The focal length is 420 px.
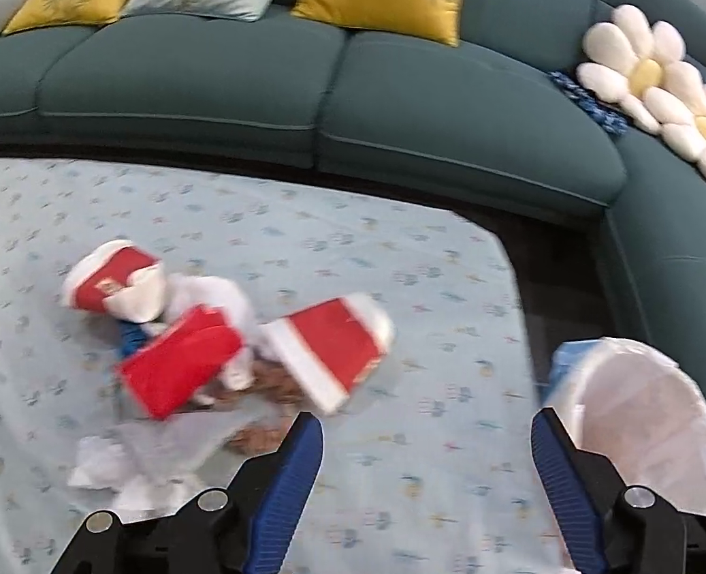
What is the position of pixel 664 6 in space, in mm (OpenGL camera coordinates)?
(1027, 1030, -918)

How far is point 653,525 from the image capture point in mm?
55

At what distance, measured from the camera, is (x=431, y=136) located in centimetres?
77.8

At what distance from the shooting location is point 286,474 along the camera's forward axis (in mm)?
92

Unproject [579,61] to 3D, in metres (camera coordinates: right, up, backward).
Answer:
(0.690, 0.741, -1.059)

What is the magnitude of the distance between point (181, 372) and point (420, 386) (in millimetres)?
200

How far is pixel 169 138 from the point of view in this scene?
0.790 metres

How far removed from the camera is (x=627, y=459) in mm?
445

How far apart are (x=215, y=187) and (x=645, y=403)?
58.9 cm

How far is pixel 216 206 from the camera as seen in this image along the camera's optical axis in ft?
1.456

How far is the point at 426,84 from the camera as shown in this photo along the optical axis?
80.2 centimetres

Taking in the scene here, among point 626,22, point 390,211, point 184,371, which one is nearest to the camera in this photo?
point 184,371

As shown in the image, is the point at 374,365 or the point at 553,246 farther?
the point at 553,246

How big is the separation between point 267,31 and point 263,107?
25.3 centimetres

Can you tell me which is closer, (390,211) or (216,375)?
(216,375)

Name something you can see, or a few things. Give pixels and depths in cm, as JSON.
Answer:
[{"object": "red carton", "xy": [178, 367], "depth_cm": 27.4}, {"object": "desk", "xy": [423, 532], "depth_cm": 27.9}]

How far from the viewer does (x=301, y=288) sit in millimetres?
400

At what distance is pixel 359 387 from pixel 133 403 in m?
0.194
